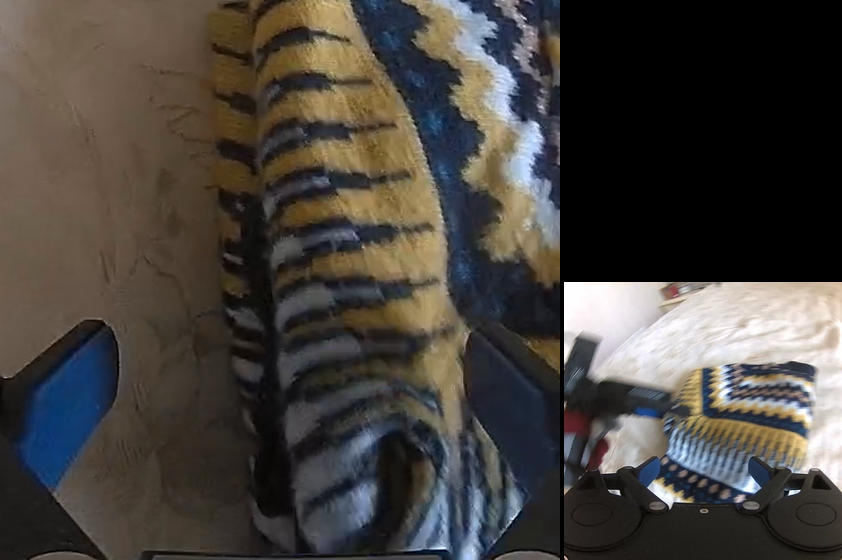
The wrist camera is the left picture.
(1) Determine the additional camera distance of the point at <233, 27> over the point at <344, 152>.
Solution: About 3.5 cm
(2) Please report the distance between the lens and the point at <486, 249>.
Solution: About 20.1 cm
(3) How far is the point at <65, 37> from where the picture was taken?
Solution: About 20.1 cm
(4) Depth reading at the point at <363, 218>?
Solution: About 17.6 cm
(5) What's the z-distance of the point at <239, 371> from the camera?
Solution: About 19.7 cm
(6) Compute the depth of the point at <153, 125> in camera coordinates.
Solution: About 20.6 cm
(7) Not the pixel distance, the real one: how far is the point at <344, 152> from the point at <239, 371>?
Solution: About 6.0 cm
